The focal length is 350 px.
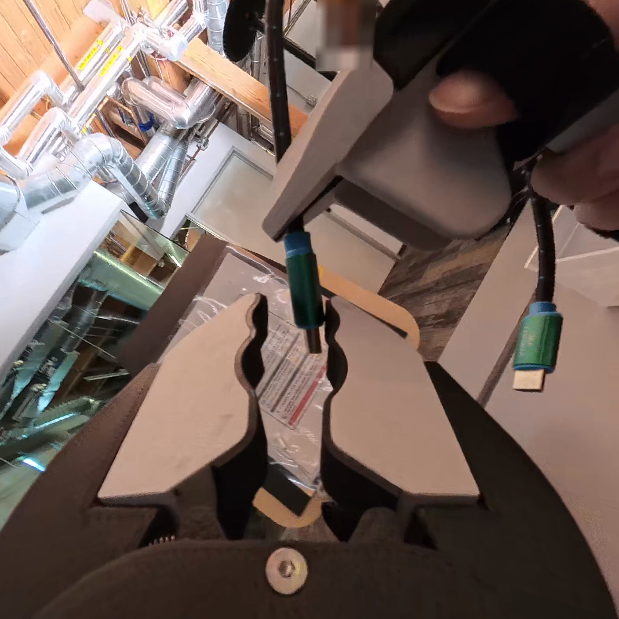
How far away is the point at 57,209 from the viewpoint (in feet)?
8.463

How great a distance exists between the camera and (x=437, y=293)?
279.0 centimetres

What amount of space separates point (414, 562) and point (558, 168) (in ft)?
0.394

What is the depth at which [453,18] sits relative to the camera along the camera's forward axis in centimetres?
8.7

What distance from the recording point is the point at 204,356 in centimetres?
9.5

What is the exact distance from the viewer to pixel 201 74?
2.925 m

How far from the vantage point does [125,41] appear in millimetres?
2531

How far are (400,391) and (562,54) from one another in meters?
0.084

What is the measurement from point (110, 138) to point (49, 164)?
48.2 cm

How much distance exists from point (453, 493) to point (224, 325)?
7.4 centimetres

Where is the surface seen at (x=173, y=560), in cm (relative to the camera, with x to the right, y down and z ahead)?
(-2.0, 3.6, 4.9)

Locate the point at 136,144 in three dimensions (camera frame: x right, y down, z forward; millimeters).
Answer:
(-1945, -1830, 3975)

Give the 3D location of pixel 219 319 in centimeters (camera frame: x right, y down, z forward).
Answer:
(-2.9, 0.4, 11.1)

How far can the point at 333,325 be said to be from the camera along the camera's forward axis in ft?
0.364

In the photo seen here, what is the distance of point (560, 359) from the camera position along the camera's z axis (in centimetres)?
42.9

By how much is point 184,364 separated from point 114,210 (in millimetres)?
3041

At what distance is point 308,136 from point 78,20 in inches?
152.18

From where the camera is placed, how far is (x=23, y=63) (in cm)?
254.8
